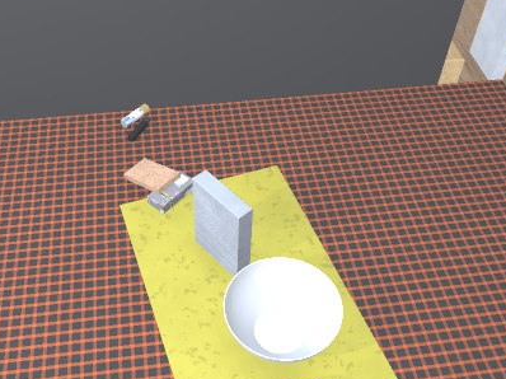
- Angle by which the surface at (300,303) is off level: 48 degrees
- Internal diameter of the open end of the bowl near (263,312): 12.9 centimetres
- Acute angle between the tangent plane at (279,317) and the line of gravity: 90 degrees
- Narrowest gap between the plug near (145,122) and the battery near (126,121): 0.9 centimetres
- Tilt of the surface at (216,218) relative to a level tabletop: 90 degrees
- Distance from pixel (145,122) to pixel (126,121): 2.9 centimetres
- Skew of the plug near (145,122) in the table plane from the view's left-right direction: 64 degrees
